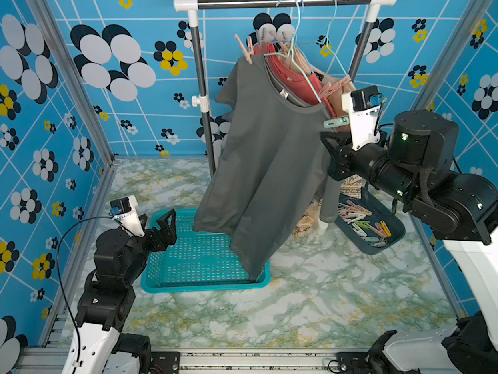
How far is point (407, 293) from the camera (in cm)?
87.6
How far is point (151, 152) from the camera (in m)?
1.255
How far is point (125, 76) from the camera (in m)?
0.992
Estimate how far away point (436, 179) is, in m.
0.376
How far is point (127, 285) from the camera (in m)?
0.550
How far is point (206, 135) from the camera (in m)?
0.934
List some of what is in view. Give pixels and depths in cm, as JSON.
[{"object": "pile of coloured clothespins", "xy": [376, 234], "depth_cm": 99.9}]
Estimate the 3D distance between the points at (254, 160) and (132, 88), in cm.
55.1
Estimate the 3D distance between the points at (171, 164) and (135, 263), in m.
0.683
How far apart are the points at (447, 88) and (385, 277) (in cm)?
63.0
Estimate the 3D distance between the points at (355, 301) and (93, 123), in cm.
107.8
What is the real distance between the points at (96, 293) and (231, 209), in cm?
49.6
